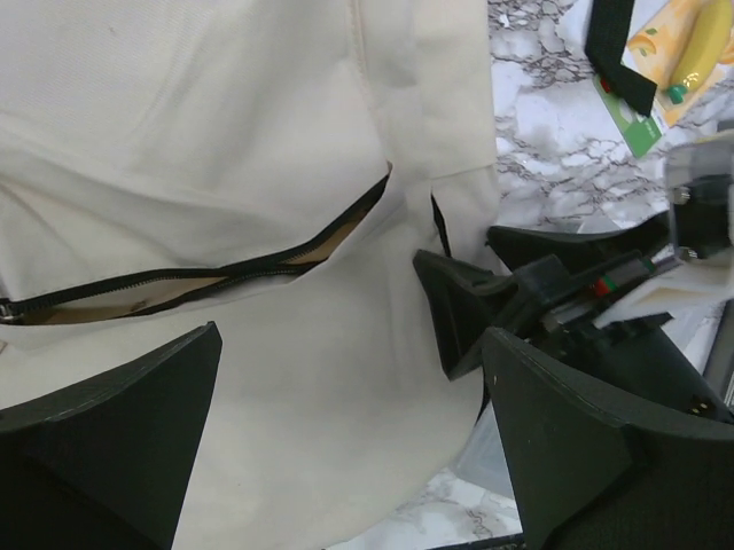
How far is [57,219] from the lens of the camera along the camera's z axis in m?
0.175

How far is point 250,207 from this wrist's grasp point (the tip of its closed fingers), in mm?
89

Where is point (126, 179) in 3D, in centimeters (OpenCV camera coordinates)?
(-9.5, -3.9, 17.3)

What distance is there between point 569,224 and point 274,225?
0.761 feet

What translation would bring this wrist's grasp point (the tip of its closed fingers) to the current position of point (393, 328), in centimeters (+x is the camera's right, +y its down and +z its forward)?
(2.1, 1.0, 12.4)

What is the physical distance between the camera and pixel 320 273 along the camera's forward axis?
0.254 metres

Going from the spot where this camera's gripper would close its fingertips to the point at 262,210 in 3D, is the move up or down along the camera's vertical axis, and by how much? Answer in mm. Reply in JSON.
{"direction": "up", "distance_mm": 51}

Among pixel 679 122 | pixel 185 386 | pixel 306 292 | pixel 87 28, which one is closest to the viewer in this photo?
pixel 185 386

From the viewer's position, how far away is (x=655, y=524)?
6.3cm

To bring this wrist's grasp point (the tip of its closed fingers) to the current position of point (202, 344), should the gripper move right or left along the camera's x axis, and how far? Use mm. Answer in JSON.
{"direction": "left", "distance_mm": 43}

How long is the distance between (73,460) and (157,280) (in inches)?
5.36

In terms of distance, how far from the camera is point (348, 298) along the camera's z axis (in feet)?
0.870

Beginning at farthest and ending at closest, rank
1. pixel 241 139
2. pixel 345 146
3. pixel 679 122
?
pixel 679 122, pixel 345 146, pixel 241 139

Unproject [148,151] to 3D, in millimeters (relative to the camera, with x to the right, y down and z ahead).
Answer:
(-87, -50, 174)

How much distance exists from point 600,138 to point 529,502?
303 mm

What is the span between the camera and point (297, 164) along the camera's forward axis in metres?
0.211

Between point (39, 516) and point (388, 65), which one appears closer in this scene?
point (39, 516)

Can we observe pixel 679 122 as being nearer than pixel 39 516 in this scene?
No

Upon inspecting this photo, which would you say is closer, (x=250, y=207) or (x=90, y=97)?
(x=90, y=97)

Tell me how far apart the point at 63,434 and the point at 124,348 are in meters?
0.163

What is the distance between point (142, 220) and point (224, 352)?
0.088m

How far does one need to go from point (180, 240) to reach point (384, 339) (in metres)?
0.131

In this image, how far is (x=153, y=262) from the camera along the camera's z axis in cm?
19.6

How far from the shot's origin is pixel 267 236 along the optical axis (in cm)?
21.5

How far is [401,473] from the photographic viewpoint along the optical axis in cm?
27.5

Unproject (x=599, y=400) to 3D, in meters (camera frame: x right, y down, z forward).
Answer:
(0.043, 0.023, 0.085)

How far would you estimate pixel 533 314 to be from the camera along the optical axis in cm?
17.0
